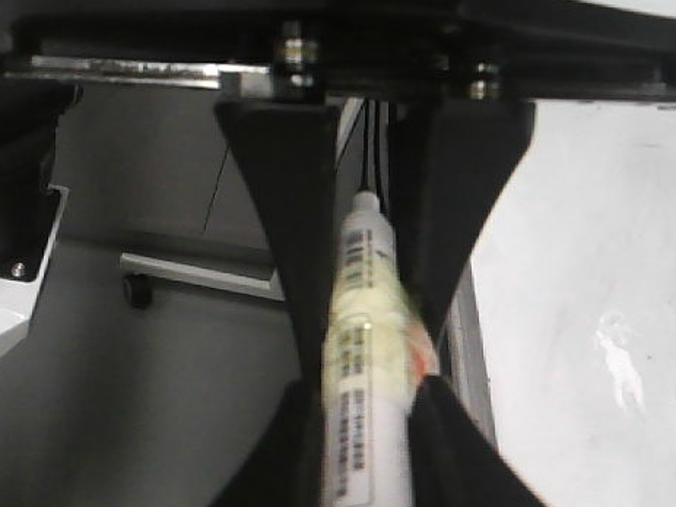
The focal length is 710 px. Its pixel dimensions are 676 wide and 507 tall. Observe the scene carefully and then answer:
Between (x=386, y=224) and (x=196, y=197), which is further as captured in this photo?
(x=196, y=197)

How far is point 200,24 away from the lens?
0.131 m

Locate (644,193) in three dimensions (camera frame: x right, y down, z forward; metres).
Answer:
(0.183, -0.036, 0.420)

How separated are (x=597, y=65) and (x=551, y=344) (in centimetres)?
27.7

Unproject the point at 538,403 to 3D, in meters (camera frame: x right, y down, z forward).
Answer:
(0.107, 0.081, 0.382)

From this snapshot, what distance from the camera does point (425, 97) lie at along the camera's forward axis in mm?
139

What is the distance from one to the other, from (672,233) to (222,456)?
98.7 centimetres

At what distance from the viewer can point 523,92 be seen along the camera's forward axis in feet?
0.449

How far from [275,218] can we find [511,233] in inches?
13.48

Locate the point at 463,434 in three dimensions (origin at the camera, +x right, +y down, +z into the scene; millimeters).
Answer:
(17, 24, 94)

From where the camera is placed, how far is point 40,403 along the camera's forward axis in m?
1.212

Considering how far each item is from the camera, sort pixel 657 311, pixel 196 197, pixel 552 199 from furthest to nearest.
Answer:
pixel 196 197 → pixel 552 199 → pixel 657 311

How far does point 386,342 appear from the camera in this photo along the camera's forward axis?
0.113 meters

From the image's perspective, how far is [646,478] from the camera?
0.332 m

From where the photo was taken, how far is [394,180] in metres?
0.160

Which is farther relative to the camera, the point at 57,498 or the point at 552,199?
the point at 57,498

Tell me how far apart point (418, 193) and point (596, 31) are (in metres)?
0.046

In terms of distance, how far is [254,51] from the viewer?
13.8cm

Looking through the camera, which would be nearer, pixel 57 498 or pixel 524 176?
pixel 524 176

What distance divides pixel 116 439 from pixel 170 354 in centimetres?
17.7

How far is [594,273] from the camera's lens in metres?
0.407

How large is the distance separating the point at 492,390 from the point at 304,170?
297mm

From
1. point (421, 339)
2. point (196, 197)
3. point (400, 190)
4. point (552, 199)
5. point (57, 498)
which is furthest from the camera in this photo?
point (196, 197)
